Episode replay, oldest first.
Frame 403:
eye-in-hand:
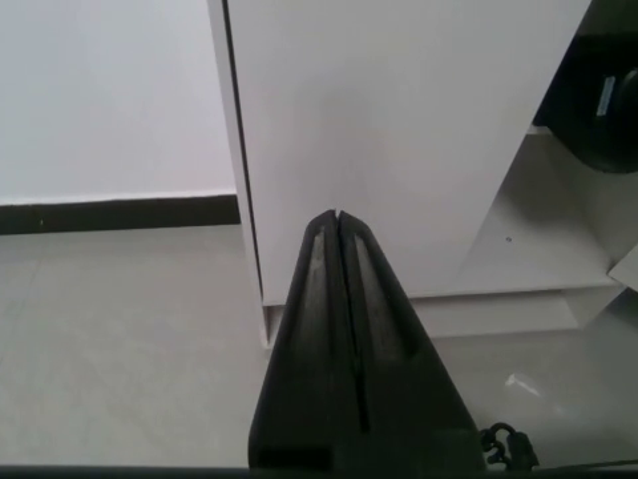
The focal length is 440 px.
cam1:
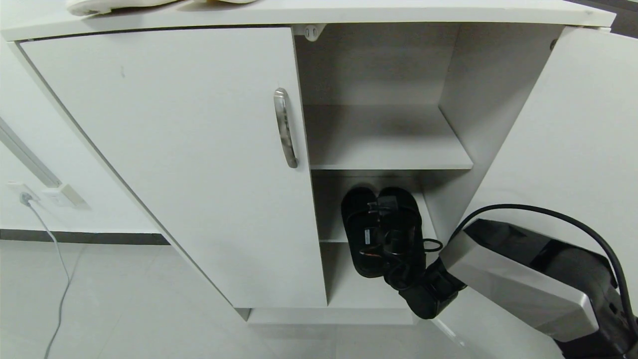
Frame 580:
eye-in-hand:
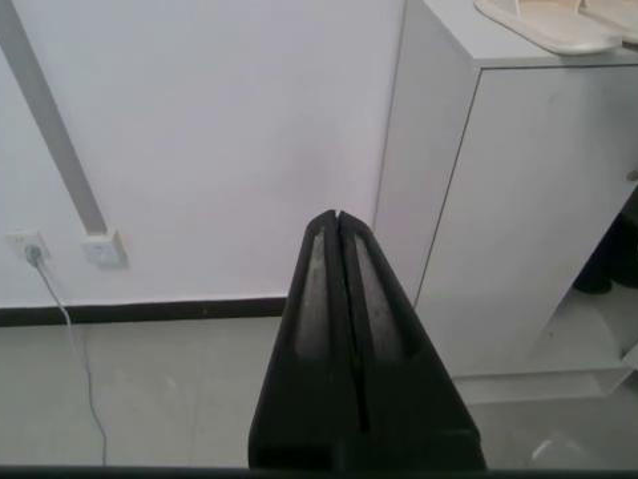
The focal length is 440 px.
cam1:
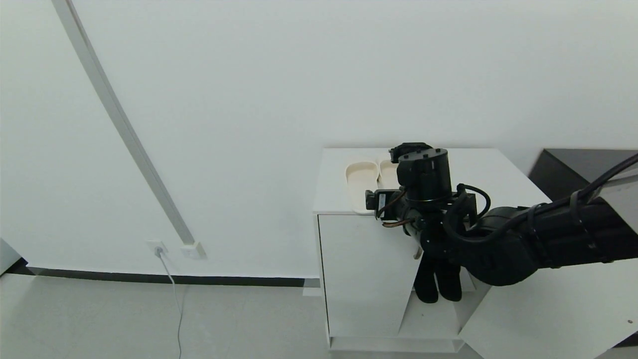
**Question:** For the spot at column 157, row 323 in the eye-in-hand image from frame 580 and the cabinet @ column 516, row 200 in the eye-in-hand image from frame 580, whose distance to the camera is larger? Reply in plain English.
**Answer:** Between the spot at column 157, row 323 in the eye-in-hand image from frame 580 and the cabinet @ column 516, row 200 in the eye-in-hand image from frame 580, the object deeper in the scene is the spot at column 157, row 323 in the eye-in-hand image from frame 580.

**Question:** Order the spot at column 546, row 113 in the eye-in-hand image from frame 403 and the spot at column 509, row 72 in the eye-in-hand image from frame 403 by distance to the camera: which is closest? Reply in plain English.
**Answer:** Of the spot at column 546, row 113 in the eye-in-hand image from frame 403 and the spot at column 509, row 72 in the eye-in-hand image from frame 403, the one in front from the camera's view is the spot at column 509, row 72 in the eye-in-hand image from frame 403.

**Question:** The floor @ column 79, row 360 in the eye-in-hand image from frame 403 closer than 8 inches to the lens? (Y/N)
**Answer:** N.

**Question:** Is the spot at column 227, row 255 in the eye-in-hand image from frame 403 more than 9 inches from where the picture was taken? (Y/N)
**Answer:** Y.

